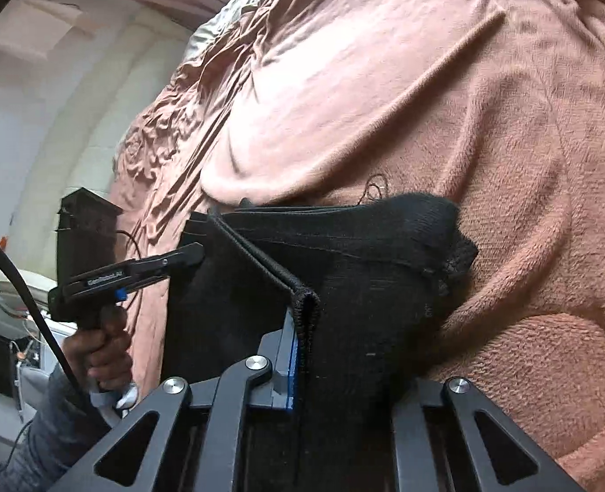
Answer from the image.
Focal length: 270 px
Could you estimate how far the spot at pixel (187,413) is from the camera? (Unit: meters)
0.066m.
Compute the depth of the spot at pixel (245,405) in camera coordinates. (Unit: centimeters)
6.8cm.
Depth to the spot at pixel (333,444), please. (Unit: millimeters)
74mm.
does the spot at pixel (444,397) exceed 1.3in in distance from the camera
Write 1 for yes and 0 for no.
1
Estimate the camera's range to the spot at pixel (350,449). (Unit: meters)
0.072m.
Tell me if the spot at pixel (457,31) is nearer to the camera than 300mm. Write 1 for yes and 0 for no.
1
